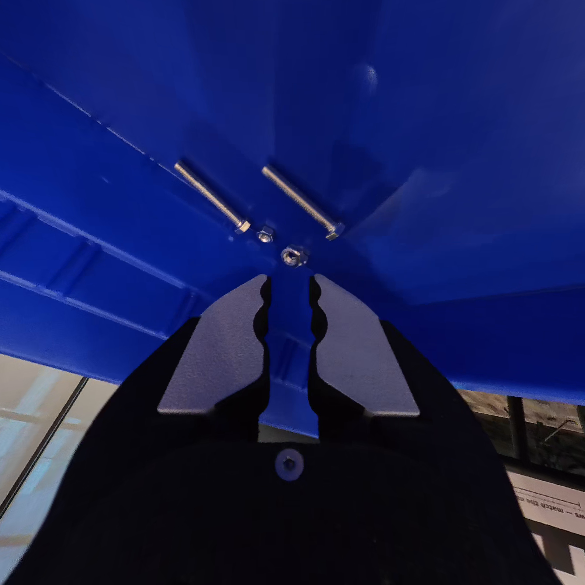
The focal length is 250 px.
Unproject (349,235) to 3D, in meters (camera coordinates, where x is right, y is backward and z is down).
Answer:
(0.030, -0.128, -0.030)

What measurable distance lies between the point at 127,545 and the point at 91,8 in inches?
5.35

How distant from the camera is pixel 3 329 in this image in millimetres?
90

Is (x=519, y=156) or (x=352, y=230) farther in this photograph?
(x=352, y=230)

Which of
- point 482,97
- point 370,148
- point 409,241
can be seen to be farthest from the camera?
point 409,241

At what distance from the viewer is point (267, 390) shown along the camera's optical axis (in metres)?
0.08

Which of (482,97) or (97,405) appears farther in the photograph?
(97,405)

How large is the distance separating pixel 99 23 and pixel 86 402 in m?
2.51

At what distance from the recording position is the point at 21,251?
94mm

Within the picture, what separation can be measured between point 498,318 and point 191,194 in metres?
0.18

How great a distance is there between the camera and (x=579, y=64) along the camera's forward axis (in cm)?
5.6

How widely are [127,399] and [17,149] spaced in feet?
0.36

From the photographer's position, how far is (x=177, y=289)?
0.12 m

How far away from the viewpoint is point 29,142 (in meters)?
0.10

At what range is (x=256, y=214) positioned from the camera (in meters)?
0.14

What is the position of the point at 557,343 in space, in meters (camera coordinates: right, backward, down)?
(0.118, -0.110, 0.023)

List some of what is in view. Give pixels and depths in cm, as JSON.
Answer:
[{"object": "smaller nut", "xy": [265, 235], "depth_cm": 14.7}, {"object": "larger nut", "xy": [293, 256], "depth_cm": 15.4}, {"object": "blue bin", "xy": [443, 158], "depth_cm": 8.2}]

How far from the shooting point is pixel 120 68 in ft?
0.29
